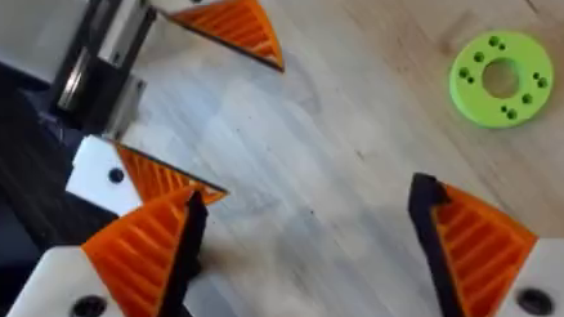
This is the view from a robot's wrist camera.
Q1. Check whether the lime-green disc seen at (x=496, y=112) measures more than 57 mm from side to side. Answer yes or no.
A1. yes

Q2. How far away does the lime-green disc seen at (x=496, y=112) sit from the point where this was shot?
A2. Its depth is about 43.8 cm.

